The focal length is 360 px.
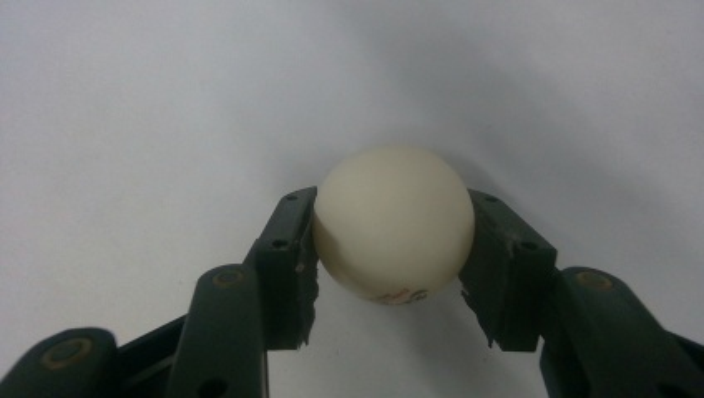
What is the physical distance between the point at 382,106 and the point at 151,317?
112 millimetres

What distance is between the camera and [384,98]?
12.6 cm

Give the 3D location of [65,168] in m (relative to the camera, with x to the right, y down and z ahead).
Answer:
(-0.104, -0.011, 0.131)

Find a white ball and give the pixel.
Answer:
(394, 223)

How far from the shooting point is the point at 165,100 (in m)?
0.129

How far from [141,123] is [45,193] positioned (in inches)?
1.75

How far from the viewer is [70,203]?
13.1cm

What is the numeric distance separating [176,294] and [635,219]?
0.535 feet

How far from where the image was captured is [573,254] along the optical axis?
0.124m

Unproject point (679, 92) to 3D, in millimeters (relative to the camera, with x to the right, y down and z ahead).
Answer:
(111, -36, 121)

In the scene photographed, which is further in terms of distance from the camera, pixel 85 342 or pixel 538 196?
pixel 538 196

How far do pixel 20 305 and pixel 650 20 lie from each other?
0.802 feet

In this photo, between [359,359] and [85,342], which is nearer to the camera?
[85,342]

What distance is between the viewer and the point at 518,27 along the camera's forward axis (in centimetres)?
12.3

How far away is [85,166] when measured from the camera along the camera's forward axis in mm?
131

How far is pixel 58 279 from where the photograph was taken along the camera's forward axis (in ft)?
0.432

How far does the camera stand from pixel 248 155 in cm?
12.8
